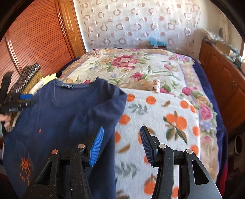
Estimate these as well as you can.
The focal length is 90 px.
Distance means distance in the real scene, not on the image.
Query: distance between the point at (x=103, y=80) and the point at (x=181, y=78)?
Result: ~63.0 centimetres
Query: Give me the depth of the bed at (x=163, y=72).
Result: ~65.3 centimetres
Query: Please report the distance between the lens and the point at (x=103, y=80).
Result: ~21.6 centimetres
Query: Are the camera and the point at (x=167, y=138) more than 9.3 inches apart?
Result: no
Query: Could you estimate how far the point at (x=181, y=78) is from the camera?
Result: ~59.5 centimetres
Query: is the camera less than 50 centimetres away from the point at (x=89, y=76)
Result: no
